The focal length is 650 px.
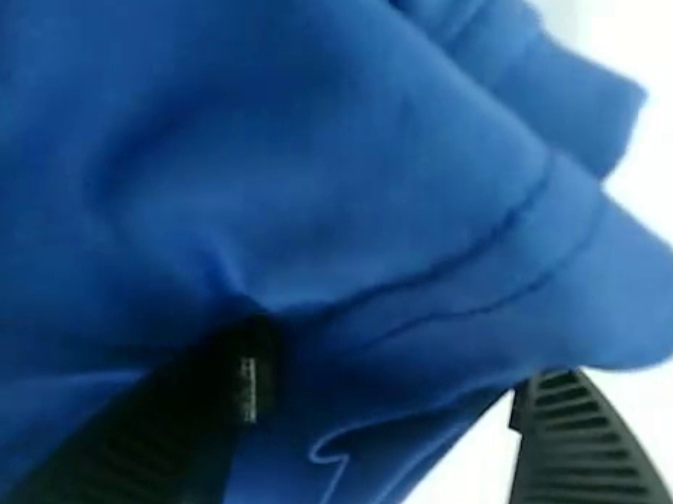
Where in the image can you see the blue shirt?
[190,119]

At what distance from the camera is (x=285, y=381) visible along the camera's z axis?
123 millimetres

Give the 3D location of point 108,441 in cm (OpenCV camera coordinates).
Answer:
(-3.3, 2.7, 9.3)

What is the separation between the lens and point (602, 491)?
8.6cm

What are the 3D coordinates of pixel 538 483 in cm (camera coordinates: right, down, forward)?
(2.6, 3.0, 8.7)

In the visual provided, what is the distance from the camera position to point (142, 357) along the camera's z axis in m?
0.124

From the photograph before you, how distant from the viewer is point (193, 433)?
0.098 m

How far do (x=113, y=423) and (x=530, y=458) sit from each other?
0.198 ft

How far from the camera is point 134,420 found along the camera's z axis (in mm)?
98

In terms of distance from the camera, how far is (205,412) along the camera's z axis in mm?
103

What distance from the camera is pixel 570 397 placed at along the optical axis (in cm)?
10.6

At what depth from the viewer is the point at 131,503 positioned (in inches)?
3.28
